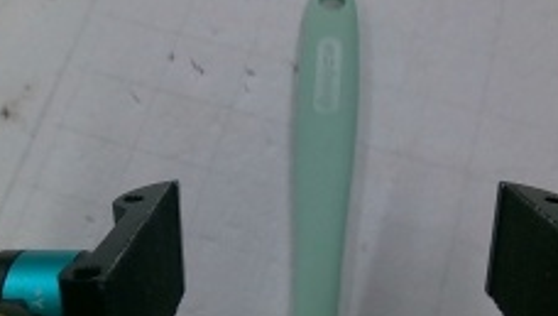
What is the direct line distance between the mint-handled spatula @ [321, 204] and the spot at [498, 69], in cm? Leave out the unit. 6.9
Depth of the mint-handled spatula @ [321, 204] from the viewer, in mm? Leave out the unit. 150
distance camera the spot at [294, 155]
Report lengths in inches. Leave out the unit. 6.1
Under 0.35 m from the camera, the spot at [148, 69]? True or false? True.
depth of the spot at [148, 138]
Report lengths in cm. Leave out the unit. 16.0
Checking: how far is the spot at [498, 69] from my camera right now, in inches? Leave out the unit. 6.4
